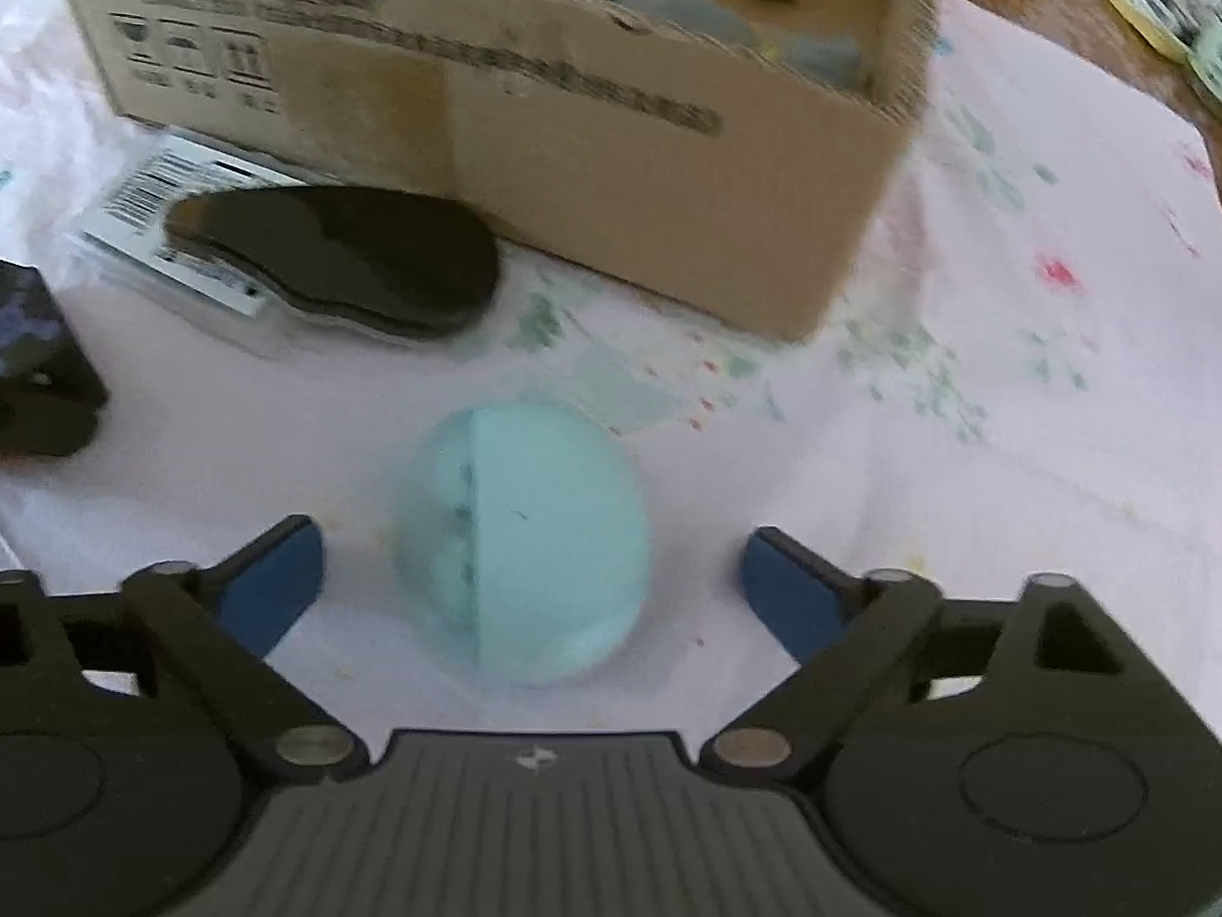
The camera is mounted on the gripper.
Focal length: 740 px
Prompt: Before I do anything, I need to know how wide the light blue egg-shaped case is. [cm]
Response: 5.0 centimeters

Prompt: Estimate the distance from the camera to the light blue egg-shaped case. [cm]
Response: 13.3 centimeters

